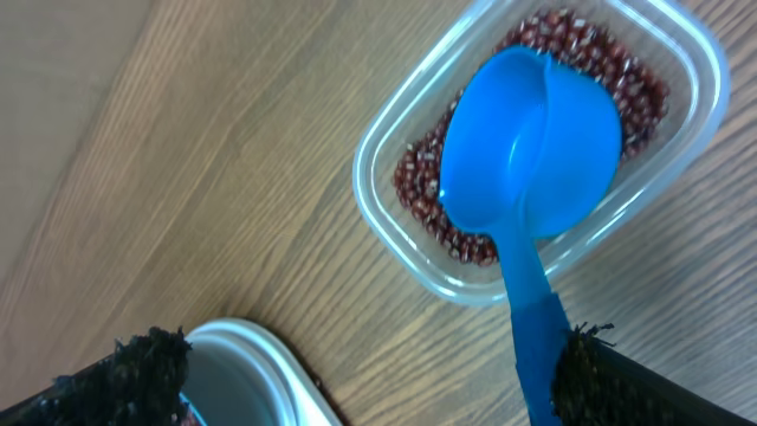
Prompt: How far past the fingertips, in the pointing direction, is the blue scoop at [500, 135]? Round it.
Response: 12 cm

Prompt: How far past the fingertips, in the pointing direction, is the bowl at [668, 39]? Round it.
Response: 10 cm

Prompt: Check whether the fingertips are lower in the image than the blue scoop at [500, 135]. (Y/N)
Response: Y

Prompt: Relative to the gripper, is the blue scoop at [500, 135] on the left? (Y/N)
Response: N

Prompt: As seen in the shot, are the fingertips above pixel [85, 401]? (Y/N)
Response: Y

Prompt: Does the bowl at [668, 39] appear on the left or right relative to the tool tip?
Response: right

